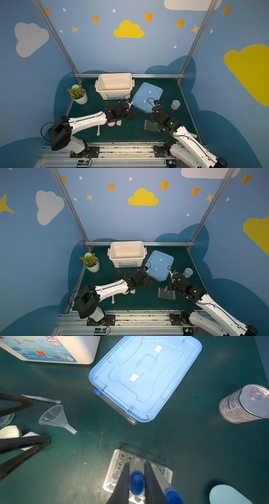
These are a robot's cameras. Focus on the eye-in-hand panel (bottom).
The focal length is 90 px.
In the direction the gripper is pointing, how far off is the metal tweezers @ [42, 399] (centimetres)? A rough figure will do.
22
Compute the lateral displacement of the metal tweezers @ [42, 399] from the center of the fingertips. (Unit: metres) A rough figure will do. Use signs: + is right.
-0.29
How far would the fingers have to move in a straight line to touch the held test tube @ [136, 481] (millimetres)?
17
